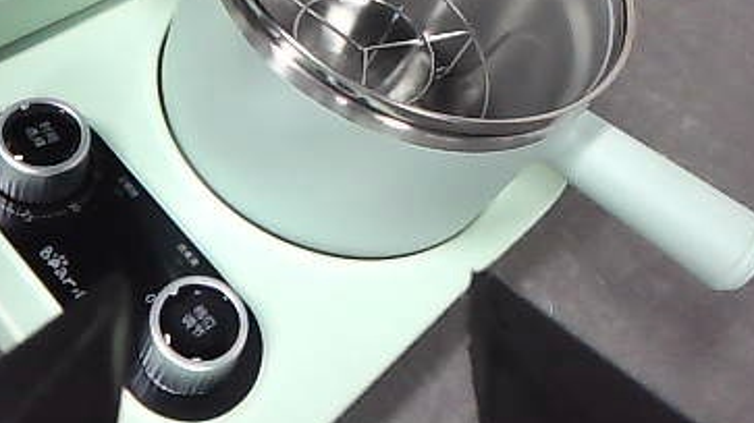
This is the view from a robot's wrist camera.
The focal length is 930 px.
### Is the gripper going to be short of the mint-green small steamer located at column 322, row 150 even after moving 0.075 m in the direction it points? Write 1 for yes and 0 for no.
1

